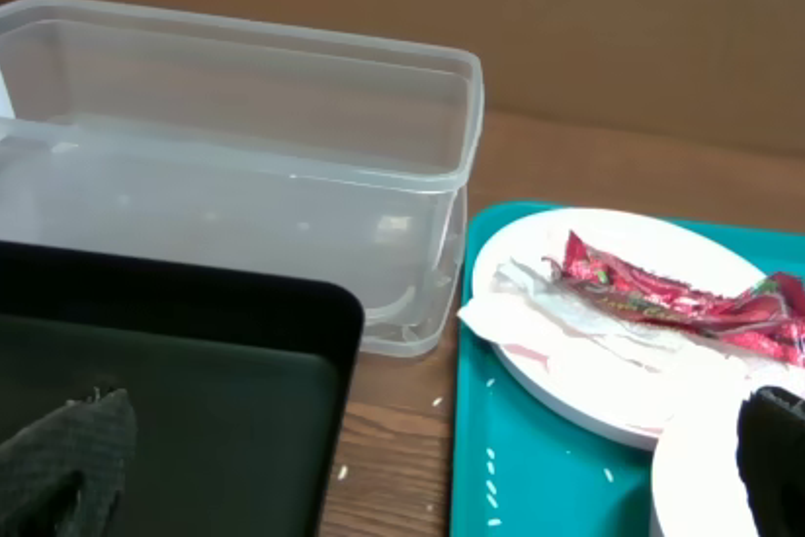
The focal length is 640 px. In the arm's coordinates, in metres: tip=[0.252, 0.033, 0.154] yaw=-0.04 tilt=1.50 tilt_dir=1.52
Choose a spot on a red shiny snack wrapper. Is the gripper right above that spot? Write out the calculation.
Red shiny snack wrapper: at (761, 321)
Where the gripper would land: below the picture
Gap right in the picture ≈ 0.171 m
Gap up in the picture ≈ 0.166 m
Picture right, in the arm's axes = (cos(yaw), sin(yaw)) = (cos(-0.04), sin(-0.04)) = (0.999, -0.040)
Picture up, in the arm's axes = (-sin(yaw), cos(yaw)) = (0.040, 0.999)
Move = gap right × picture right + gap up × picture up = 0.171 × (0.999, -0.040) + 0.166 × (0.040, 0.999) = (0.177, 0.159) m
New position = tip + move = (0.252, 0.033) + (0.177, 0.159) = (0.429, 0.192) m
Distance to move = √(0.177² + 0.159²) = 0.238 m
Lined up (within 0.02 m)? 0.238 ≥ 0.02, so no
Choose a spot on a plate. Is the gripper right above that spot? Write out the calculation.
Plate: at (579, 387)
Where the gripper would land: below the picture
Gap right in the picture ≈ 0.082 m
Gap up in the picture ≈ 0.140 m
Picture right, in the arm's axes = (cos(yaw), sin(yaw)) = (cos(-0.04), sin(-0.04)) = (0.999, -0.040)
Picture up, in the arm's axes = (-sin(yaw), cos(yaw)) = (0.040, 0.999)
Move = gap right × picture right + gap up × picture up = 0.082 × (0.999, -0.040) + 0.140 × (0.040, 0.999) = (0.088, 0.137) m
New position = tip + move = (0.252, 0.033) + (0.088, 0.137) = (0.340, 0.170) m
Distance to move = √(0.088² + 0.137²) = 0.163 m
Lined up (within 0.02 m)? 0.163 ≥ 0.02, so no
